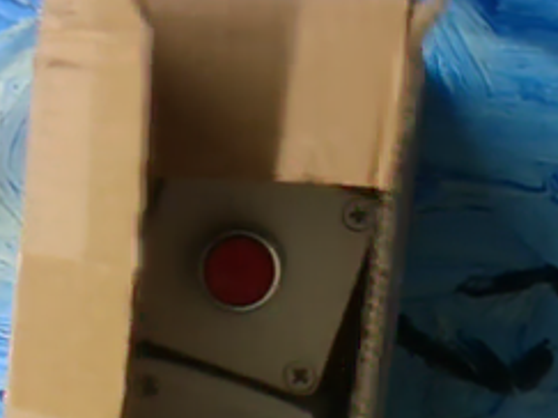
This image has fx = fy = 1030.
**Given the point at (517, 118) and the point at (177, 26), return the one closer to the camera.**
point at (177, 26)

**Given the point at (228, 276) and the point at (104, 274), return the one closer to the camera.**
point at (104, 274)

**Given the point at (527, 141) and the point at (127, 102), return the one closer to the camera.**
point at (127, 102)

